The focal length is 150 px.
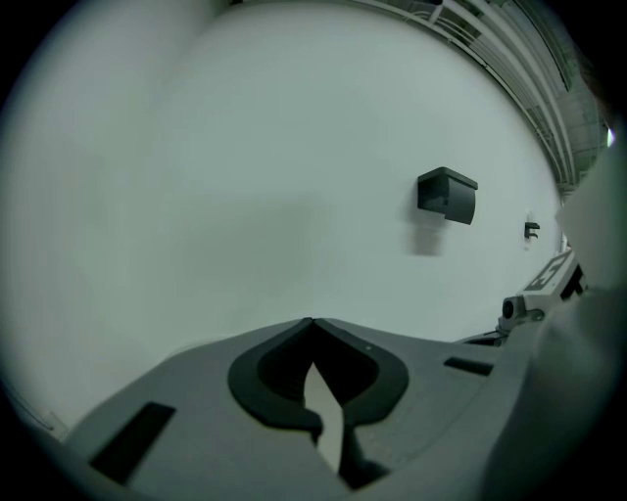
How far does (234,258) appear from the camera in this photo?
1.258ft

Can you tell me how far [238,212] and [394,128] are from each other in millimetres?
537

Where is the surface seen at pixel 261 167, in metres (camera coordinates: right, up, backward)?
(-0.142, 0.217, -0.357)

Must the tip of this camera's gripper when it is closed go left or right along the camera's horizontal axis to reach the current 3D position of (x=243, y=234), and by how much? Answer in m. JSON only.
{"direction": "left", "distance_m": 0.198}

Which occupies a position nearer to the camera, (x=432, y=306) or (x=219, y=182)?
(x=219, y=182)

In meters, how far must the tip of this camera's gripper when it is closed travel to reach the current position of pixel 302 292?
0.30

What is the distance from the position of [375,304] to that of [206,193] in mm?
605

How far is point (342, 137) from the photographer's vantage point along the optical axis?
1.167ft

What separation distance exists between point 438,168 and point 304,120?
39.2cm

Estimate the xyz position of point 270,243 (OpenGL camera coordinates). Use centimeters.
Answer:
(-11.4, 1.3, -38.3)

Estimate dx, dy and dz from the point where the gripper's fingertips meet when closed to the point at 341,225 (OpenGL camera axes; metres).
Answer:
(0.065, 0.114, -0.277)

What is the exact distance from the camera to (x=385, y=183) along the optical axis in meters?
0.38

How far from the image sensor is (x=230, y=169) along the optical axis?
353mm

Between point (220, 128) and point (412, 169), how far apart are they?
603 millimetres

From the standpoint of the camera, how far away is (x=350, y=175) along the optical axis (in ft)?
1.22

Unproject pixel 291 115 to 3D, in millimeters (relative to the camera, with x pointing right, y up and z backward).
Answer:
(-65, 384, -341)

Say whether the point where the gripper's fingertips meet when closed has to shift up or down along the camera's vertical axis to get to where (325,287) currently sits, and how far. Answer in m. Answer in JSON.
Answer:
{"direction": "down", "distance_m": 0.056}

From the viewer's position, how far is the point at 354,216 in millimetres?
385

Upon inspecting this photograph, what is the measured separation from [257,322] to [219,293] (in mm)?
144

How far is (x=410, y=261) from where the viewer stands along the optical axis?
410 mm

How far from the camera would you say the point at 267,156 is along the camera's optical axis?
354mm

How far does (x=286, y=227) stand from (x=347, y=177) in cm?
21.2

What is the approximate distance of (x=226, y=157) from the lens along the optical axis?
0.35 m
